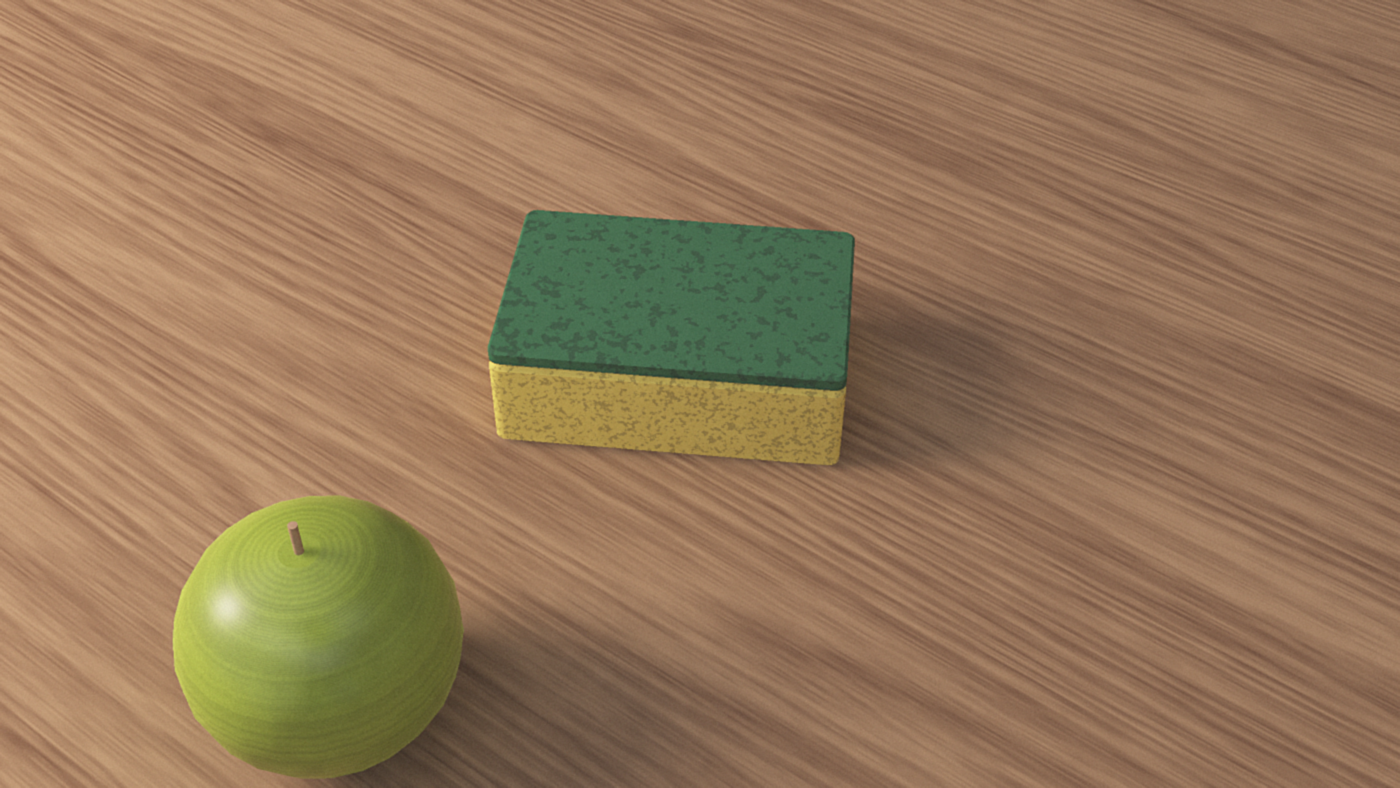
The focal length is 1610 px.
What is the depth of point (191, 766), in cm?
44.1
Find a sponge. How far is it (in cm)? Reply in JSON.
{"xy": [675, 337], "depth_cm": 50.6}
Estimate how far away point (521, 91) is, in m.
0.673
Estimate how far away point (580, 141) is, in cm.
64.9
